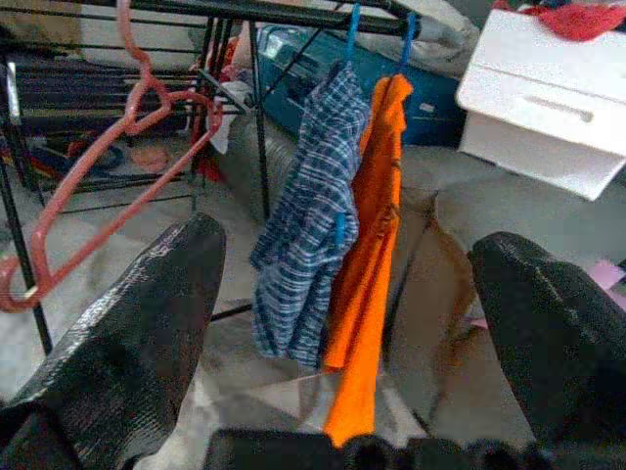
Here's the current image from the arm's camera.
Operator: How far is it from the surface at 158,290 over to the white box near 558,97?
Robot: Going straight from the surface at 158,290 to the white box near 558,97 covers 35.6 inches.
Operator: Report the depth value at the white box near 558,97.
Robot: Relative to the camera, the white box near 558,97 sits at a depth of 30.4 inches.
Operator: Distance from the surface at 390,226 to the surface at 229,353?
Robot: distance from the surface at 229,353 to the surface at 390,226 is roughly 28.4 inches
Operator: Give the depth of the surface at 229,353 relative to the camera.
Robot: Judging by eye, the surface at 229,353 is 39.9 inches from the camera.
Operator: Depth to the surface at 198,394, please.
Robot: Along the camera's viewing axis, the surface at 198,394 is 35.8 inches out.
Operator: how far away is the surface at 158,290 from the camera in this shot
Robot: The distance from the camera to the surface at 158,290 is 2.7 inches.
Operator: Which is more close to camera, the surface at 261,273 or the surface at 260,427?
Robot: Checking the surface at 261,273 against the surface at 260,427, the one with less depth is the surface at 261,273.
